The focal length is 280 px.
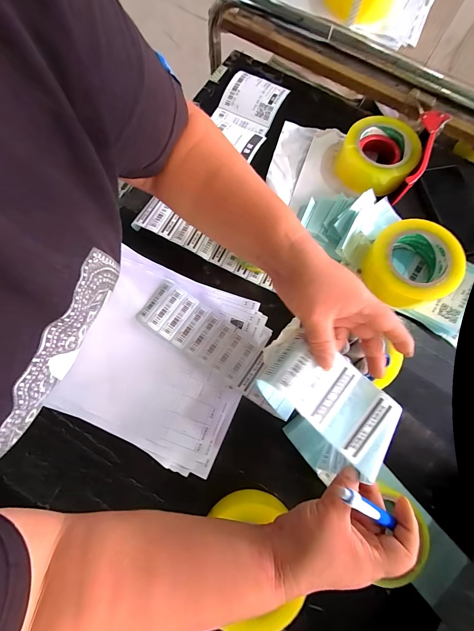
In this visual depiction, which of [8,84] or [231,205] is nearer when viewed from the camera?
[8,84]

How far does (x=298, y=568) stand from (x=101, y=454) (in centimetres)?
27.0

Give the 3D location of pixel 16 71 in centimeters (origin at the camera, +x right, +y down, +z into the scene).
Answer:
(-10.6, -11.7, 13.6)

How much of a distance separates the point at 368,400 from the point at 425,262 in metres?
0.281

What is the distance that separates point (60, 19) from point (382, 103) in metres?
0.582

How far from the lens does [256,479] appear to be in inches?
14.31

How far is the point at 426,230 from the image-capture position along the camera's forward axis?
394mm

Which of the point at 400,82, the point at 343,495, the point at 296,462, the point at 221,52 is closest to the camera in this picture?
the point at 343,495

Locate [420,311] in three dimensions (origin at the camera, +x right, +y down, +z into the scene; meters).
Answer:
(0.272, -0.006, 0.414)

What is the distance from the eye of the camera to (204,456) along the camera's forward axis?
36.6 centimetres

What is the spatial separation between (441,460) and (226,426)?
29.5 centimetres

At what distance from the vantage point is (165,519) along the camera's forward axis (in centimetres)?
27.3

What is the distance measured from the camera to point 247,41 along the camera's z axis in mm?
545

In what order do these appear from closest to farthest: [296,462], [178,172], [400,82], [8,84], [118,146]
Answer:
[8,84]
[118,146]
[178,172]
[296,462]
[400,82]

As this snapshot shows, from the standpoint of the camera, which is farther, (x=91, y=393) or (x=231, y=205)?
(x=91, y=393)

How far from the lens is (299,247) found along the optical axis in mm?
246

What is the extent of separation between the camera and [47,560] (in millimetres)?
218

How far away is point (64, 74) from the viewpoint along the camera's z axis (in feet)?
0.492

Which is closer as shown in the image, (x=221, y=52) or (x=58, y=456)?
(x=58, y=456)

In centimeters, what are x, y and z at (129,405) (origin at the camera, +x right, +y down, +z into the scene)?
(-14.4, 12.1, 37.3)

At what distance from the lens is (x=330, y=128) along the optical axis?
48.5 centimetres

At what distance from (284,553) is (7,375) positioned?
0.871 feet

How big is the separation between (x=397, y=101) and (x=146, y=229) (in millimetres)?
505
